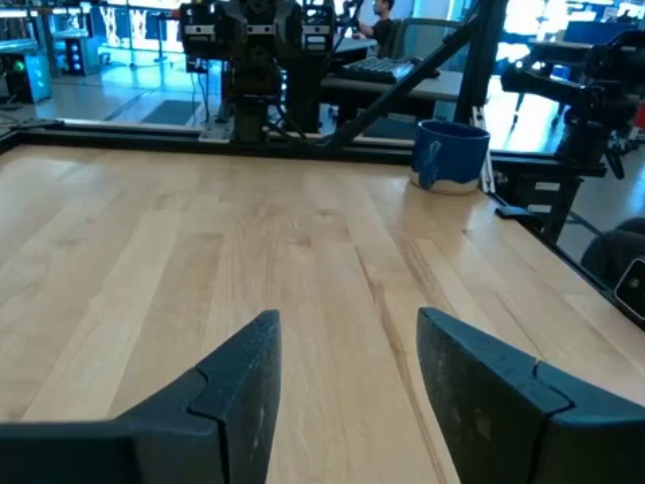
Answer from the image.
pixel (36, 156) vs pixel (8, 363), which is further away
Pixel (36, 156).
how far the blue cup seen at (453, 151) from pixel (157, 174)
No need to be exact.
Around 413 mm.
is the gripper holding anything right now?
No, the fingers are open with nothing between them.
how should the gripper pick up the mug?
Come in with the fingers open, close gently around the body or on the handle, and keep it upright in case there's liquid inside.
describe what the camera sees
Two dark gripper fingers point out over a mostly bare light wood tabletop with a blue mug near the far right edge, and there is robot hardware and a busy workspace behind it.
